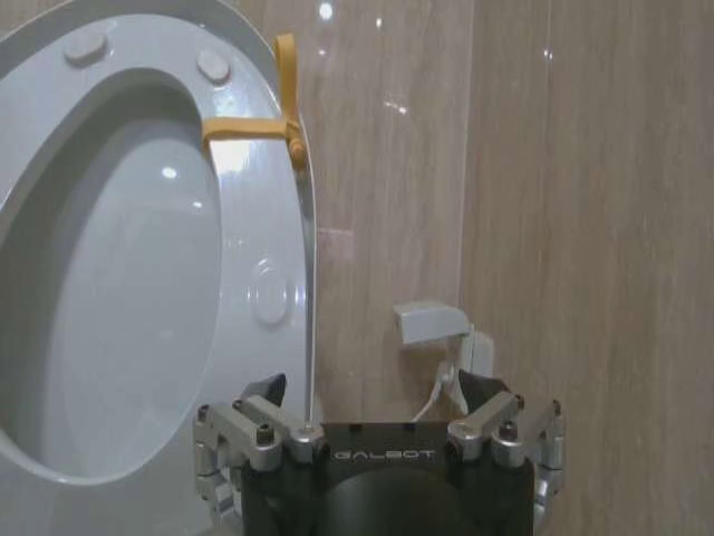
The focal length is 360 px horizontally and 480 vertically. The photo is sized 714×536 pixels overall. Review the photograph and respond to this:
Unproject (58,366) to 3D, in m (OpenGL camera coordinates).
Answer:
(-0.289, -0.067, -0.345)

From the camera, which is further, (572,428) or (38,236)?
(572,428)

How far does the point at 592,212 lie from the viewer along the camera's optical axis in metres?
0.453

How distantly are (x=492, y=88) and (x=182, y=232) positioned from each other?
2.043ft

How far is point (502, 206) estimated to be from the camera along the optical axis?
2.230 ft

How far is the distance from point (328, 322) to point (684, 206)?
0.509m

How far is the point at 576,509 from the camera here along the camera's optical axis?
459 mm

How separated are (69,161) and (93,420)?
0.632 ft

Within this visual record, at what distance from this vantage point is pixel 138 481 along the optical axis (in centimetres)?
29.4

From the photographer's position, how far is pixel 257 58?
422 millimetres

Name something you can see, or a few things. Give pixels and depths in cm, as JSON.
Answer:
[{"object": "lid", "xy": [113, 280], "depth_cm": 37.1}]

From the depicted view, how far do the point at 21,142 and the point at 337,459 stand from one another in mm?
399

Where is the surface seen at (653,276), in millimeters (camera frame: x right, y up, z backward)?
(297, -2, -366)

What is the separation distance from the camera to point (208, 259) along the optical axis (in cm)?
38.4

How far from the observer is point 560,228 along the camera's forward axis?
0.513 metres

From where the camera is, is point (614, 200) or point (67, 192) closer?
point (67, 192)

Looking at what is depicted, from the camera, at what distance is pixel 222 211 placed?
34.4cm

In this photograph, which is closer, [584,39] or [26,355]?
[26,355]
